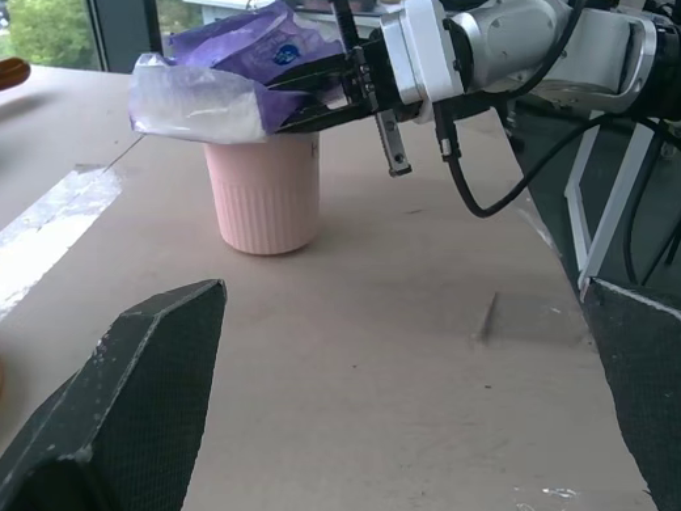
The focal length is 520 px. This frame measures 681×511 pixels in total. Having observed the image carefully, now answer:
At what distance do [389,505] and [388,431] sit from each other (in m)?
0.038

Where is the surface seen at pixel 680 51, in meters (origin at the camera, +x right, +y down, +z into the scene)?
(0.207, -0.125, 0.304)

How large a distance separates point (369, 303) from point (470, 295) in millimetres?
70

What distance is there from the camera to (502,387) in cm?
27.8

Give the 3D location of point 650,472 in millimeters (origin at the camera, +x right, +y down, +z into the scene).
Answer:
(49, 34, 78)

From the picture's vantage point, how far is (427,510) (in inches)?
8.63

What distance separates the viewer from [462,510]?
220 mm

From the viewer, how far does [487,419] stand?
10.20 inches

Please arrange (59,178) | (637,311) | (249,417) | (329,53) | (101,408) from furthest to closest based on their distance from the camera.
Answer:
(59,178) → (329,53) → (249,417) → (637,311) → (101,408)

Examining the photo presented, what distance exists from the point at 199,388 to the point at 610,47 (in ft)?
1.068

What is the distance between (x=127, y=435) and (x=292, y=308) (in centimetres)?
26.2

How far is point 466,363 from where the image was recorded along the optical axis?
0.291 metres

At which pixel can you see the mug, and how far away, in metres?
(263, 188), 0.338 metres

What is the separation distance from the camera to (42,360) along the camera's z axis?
0.913ft

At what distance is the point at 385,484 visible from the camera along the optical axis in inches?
8.98

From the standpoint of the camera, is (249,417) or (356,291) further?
(356,291)

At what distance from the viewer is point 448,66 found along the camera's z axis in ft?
0.825

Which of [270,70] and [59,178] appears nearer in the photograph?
[270,70]
